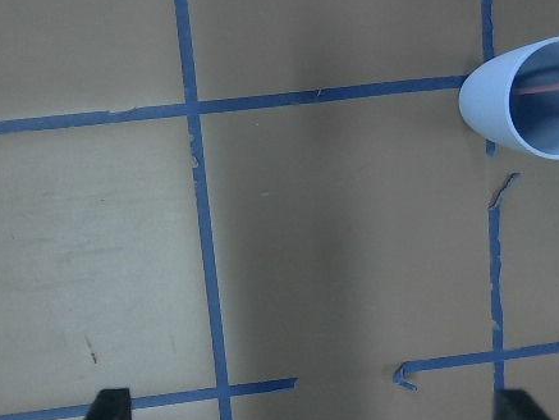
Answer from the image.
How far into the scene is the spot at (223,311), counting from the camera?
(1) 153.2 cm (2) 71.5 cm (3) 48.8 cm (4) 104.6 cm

3

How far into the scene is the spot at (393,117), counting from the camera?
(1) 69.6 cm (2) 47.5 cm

2

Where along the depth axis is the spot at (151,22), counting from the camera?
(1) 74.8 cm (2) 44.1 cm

2

